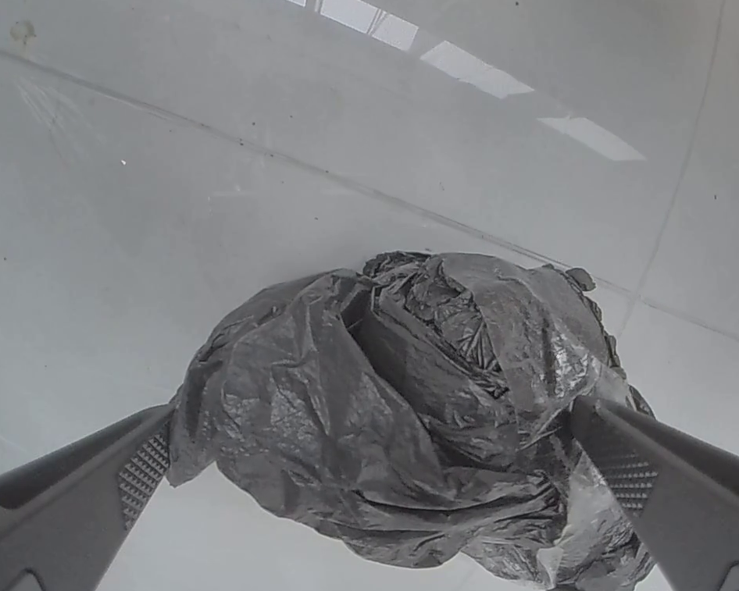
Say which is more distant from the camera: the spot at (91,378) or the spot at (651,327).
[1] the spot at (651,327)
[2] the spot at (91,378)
[1]
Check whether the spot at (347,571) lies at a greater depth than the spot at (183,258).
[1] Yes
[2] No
[1]
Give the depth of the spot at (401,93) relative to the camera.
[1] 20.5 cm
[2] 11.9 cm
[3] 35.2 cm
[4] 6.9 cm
[2]
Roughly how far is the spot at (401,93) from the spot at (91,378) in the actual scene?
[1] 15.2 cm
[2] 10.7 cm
[1]
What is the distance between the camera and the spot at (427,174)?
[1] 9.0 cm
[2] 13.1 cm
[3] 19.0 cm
[2]
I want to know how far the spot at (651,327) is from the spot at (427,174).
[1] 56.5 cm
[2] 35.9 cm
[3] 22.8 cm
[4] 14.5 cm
[4]
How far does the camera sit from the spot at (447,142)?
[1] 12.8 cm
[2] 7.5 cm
[1]
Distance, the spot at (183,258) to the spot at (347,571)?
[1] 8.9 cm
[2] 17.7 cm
[2]
